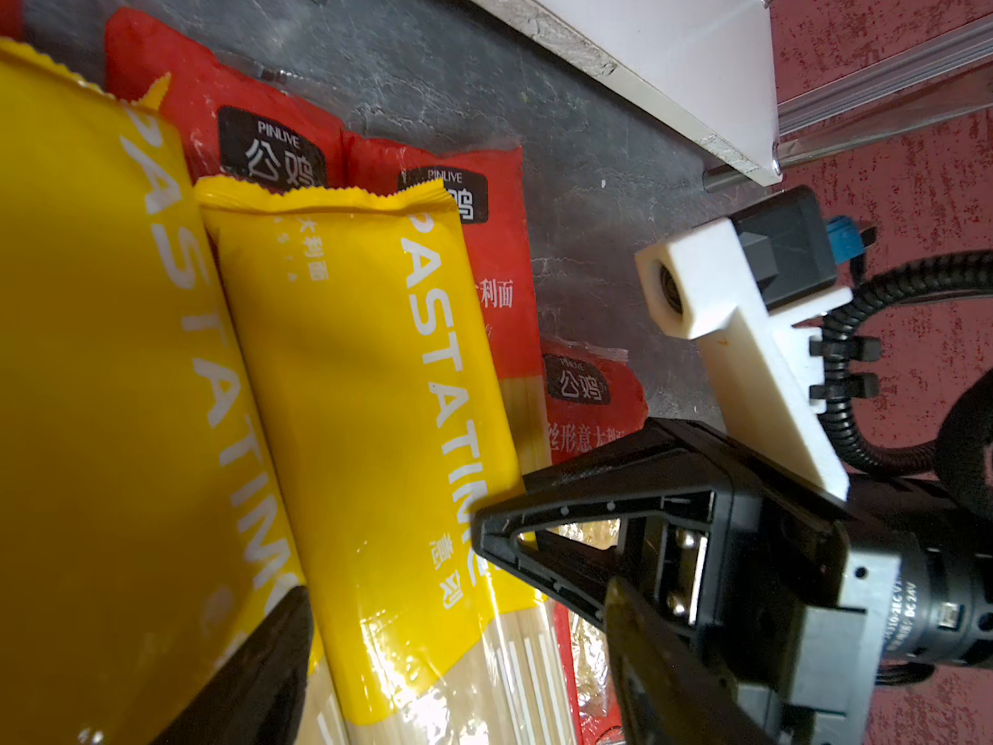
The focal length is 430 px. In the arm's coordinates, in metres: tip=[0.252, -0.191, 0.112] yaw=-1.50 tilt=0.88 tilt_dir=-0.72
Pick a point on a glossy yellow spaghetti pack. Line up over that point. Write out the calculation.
Glossy yellow spaghetti pack: pixel (76, 555)
Going straight down, the gripper lands at: (362, 559)
Gap right in the image ≈ -0.064 m
Gap up in the image ≈ 0.018 m
Image right, in the arm's axes = (cos(yaw), sin(yaw)) = (cos(-1.50), sin(-1.50)) = (0.071, -0.997)
Image up, in the arm's axes = (-sin(yaw), cos(yaw)) = (0.997, 0.071)
Move = gap right · image right + gap up · image up = -0.064 · (0.071, -0.997) + 0.018 · (0.997, 0.071) = (0.013, 0.065) m
New position = tip + move = (0.252, -0.191) + (0.013, 0.065) = (0.265, -0.126) m
Distance to move = √(0.013² + 0.065²) = 0.066 m
Lined up already (within 0.02 m)? 0.066 ≥ 0.02, so no
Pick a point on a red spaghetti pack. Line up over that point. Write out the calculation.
Red spaghetti pack: pixel (254, 133)
Going straight down, the gripper lands at: (362, 559)
Gap right in the image ≈ -0.028 m
Gap up in the image ≈ 0.124 m
Image right, in the arm's axes = (cos(yaw), sin(yaw)) = (cos(-1.50), sin(-1.50)) = (0.071, -0.997)
Image up, in the arm's axes = (-sin(yaw), cos(yaw)) = (0.997, 0.071)
Move = gap right · image right + gap up · image up = -0.028 · (0.071, -0.997) + 0.124 · (0.997, 0.071) = (0.122, 0.037) m
New position = tip + move = (0.252, -0.191) + (0.122, 0.037) = (0.374, -0.154) m
Distance to move = √(0.122² + 0.037²) = 0.127 m
Lined up already (within 0.02 m)? 0.127 ≥ 0.02, so no
